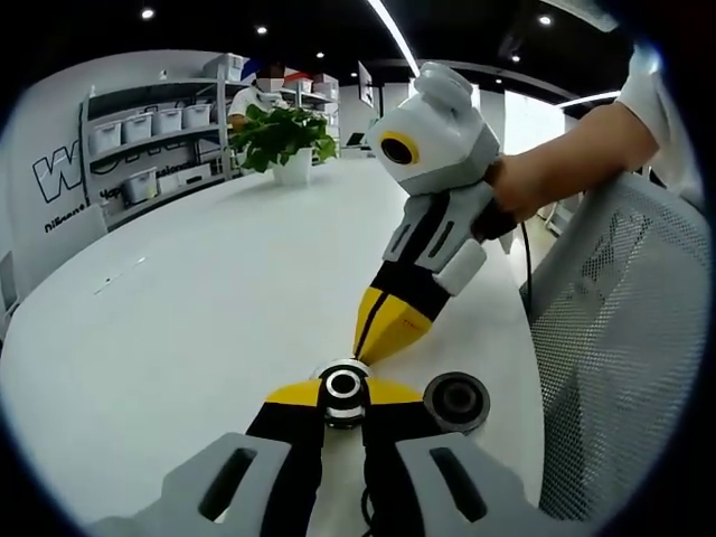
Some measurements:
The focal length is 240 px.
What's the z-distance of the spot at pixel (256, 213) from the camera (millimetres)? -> About 495 mm.
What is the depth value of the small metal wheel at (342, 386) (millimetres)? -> About 128 mm.
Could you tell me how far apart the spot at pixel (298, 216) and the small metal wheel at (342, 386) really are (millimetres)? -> About 383 mm.
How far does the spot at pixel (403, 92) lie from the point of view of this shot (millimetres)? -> About 4418 mm.
